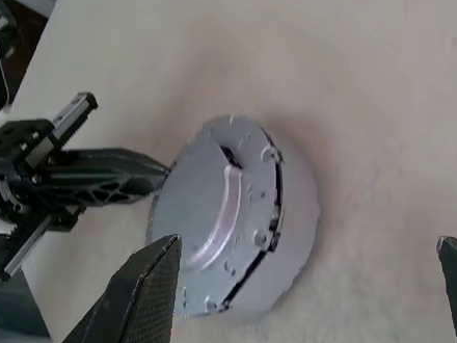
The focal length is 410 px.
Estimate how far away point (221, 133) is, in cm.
19.0
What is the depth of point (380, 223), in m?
0.160
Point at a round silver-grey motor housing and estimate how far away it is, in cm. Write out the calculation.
Position in the image: (238, 196)
Edge pixels: (182, 316), (281, 138)
Size in pixels = sqrt((281 - 182)^2 + (316 - 138)^2) = 204 px
Real size: about 8.7 cm
Distance = focal length * real size / size in pixels = 410 * 8.7 / 204 = 17.5 cm
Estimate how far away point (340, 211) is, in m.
0.173
